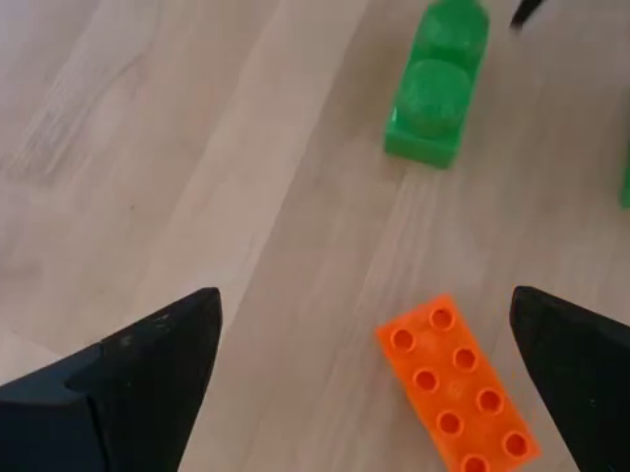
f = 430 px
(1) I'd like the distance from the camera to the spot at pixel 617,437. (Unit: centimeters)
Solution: 7.1
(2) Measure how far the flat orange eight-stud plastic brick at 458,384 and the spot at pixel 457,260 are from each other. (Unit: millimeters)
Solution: 53
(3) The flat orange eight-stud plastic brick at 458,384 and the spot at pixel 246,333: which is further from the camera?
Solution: spot at pixel 246,333
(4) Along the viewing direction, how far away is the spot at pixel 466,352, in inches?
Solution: 5.9
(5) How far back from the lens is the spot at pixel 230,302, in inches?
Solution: 7.2
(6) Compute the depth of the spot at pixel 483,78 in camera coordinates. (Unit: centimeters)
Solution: 19.8
